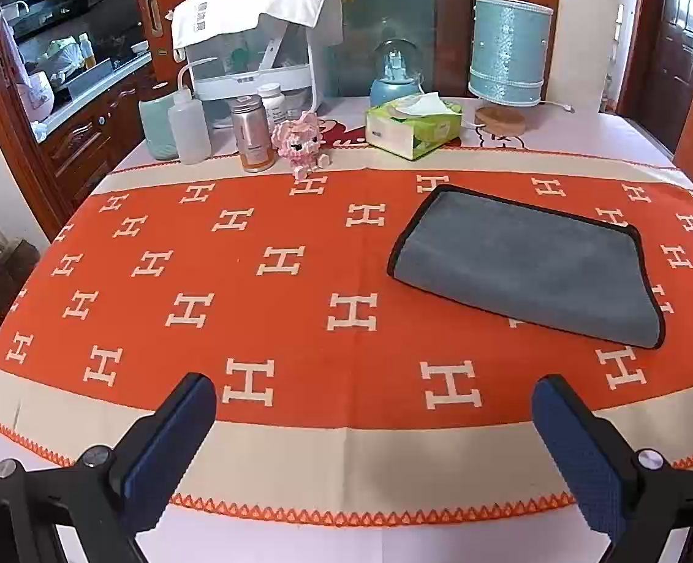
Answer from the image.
Tell me the depth offset from the point at (657, 462) to the point at (176, 133). I need it in centimeters.
Answer:
50.0
How far into the scene is the point at (402, 242), counting from the camera (centimeters)?
Answer:
36.7
How far back from the lens is the point at (342, 312) (centimeters)?
Answer:
36.1
Could you work out the distance between the point at (657, 462) and the point at (176, 133) (centimeters)?
Answer:
68.1
Report the point-to-point distance between the point at (402, 242) and the point at (342, 312). I need it in centimeters.
Answer:
9.0
How far is the point at (114, 305) from where the picture was taken (centimeters)?
Answer:
38.9
What is the distance between the point at (114, 305) and the point at (345, 354), measured point to point (centimeters)?
Answer:
28.5
What's the camera's distance to the point at (345, 354) (centimeters)?
Answer:
32.9
